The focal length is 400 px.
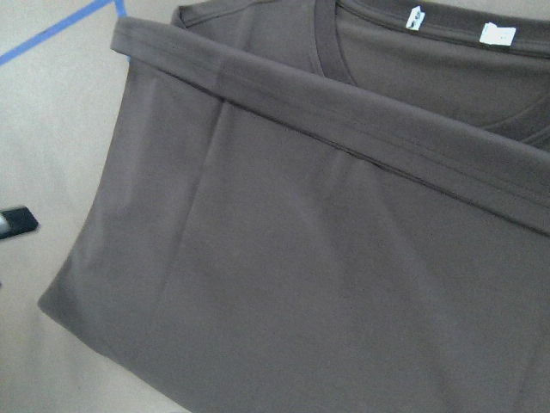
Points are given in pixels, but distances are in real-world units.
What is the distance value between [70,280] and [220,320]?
0.158m

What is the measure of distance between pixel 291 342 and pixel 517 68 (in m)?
0.247

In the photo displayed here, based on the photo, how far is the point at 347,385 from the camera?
0.949 ft

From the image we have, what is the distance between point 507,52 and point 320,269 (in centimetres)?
19.5

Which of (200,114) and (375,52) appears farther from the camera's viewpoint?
(200,114)

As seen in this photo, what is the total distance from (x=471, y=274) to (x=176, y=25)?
30.4 cm

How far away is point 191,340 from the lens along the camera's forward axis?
0.331 meters

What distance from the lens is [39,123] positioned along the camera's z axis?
0.392 m

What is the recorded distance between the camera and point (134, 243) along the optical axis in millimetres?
352

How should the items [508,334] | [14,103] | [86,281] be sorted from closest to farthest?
1. [508,334]
2. [86,281]
3. [14,103]

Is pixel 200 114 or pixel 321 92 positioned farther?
pixel 200 114

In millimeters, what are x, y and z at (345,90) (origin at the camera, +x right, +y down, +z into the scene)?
(51, -85, 295)

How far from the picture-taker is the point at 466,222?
0.877 feet

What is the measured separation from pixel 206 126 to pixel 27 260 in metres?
0.234

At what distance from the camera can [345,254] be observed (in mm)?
293

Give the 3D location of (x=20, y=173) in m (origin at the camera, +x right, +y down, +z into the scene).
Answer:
(-0.258, -0.032, 0.400)

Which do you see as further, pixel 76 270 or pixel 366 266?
pixel 76 270

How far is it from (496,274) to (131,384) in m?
0.309

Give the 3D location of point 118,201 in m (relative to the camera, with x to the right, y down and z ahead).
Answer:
(-0.143, -0.003, 0.359)

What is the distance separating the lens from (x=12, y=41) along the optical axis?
407mm

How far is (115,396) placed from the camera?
0.356 metres

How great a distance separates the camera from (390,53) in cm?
28.6

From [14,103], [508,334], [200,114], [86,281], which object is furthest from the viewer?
[14,103]
